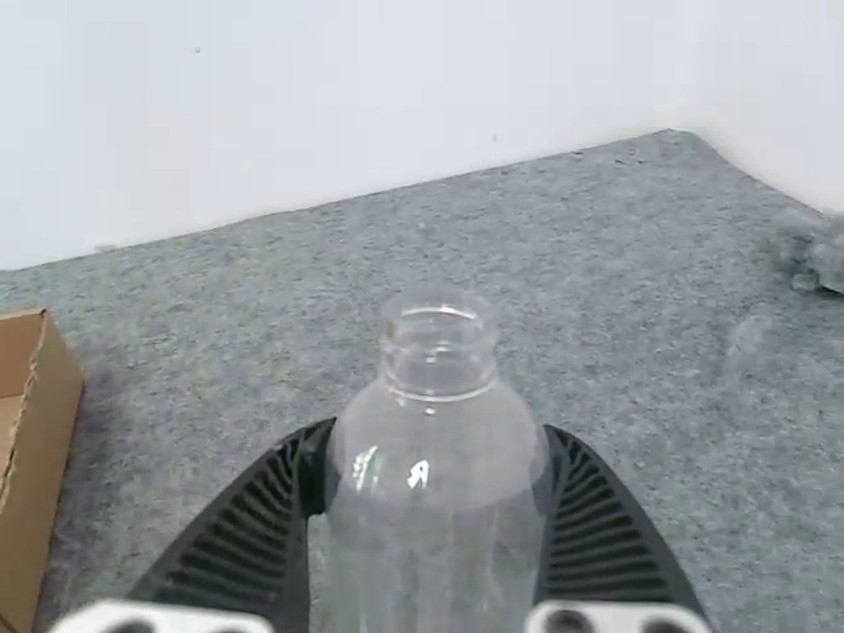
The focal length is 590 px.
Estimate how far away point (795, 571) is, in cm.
24.8
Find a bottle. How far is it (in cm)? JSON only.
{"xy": [438, 467], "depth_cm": 10.4}
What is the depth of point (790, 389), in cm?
32.8
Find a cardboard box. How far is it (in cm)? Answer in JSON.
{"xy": [40, 372], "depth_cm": 28.7}
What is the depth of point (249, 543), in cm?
8.9
